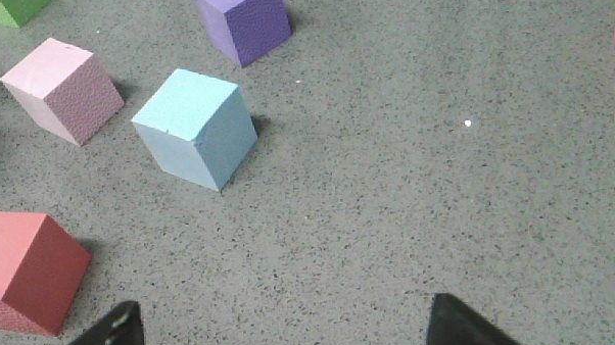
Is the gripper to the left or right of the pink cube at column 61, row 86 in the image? right
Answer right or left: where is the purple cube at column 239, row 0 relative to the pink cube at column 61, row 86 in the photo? right
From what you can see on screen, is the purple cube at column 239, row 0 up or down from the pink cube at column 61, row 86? up
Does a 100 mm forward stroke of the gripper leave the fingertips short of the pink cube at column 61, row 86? yes
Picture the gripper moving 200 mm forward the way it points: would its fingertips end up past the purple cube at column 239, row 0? no
